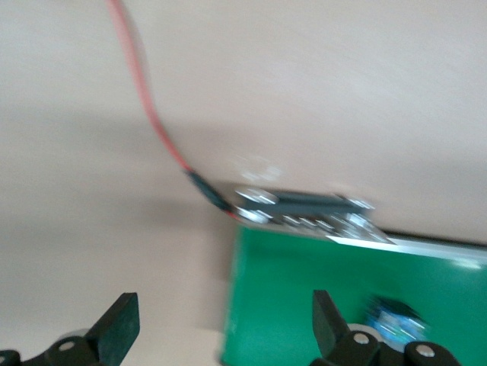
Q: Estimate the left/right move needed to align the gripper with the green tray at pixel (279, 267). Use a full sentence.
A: The sideways correction needed to align the end effector with the green tray at pixel (279, 267) is 4.0 cm to the right.
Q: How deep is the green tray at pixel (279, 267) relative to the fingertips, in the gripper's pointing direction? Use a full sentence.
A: The forward distance from the fingertips along the approach axis to the green tray at pixel (279, 267) is 9.3 cm.
